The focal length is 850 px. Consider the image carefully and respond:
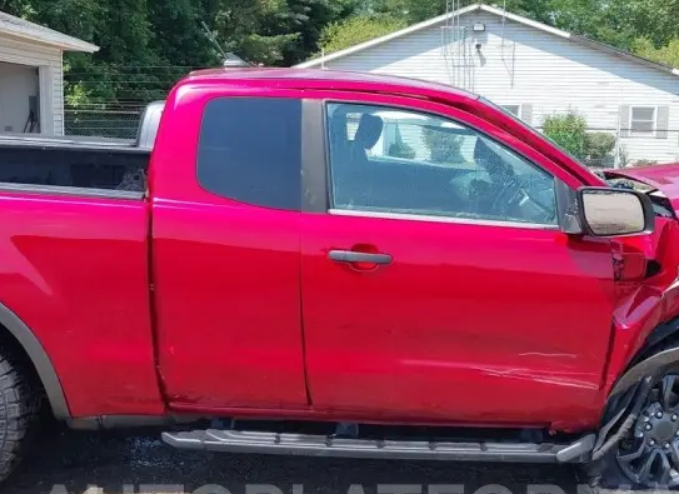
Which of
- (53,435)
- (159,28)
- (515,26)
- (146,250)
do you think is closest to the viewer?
(146,250)

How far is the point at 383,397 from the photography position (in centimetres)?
354

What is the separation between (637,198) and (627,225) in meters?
0.15

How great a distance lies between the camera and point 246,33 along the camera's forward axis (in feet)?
139

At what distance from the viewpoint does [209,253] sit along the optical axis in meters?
3.42

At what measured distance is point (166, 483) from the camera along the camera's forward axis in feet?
13.3

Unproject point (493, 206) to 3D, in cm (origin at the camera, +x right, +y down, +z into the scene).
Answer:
(63, -17, 347)

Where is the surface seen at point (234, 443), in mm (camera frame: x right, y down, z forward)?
(-429, 801, 3531)

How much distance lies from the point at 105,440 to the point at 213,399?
1210 mm

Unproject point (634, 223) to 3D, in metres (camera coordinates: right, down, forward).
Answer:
(1.14, -0.09, 3.25)

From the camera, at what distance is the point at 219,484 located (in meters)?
4.05

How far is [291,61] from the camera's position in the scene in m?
46.8

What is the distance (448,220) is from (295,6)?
4668cm

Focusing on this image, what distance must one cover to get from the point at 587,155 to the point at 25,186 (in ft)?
70.0

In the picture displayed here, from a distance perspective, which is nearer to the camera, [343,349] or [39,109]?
[343,349]

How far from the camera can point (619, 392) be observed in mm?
3562

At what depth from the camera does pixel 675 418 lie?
148 inches

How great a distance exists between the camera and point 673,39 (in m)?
43.6

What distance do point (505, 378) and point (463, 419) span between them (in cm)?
26

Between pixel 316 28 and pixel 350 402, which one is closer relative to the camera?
pixel 350 402

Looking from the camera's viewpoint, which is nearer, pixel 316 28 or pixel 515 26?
pixel 515 26

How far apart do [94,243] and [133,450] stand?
57.1 inches

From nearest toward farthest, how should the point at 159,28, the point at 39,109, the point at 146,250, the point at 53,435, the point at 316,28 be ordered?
1. the point at 146,250
2. the point at 53,435
3. the point at 39,109
4. the point at 159,28
5. the point at 316,28
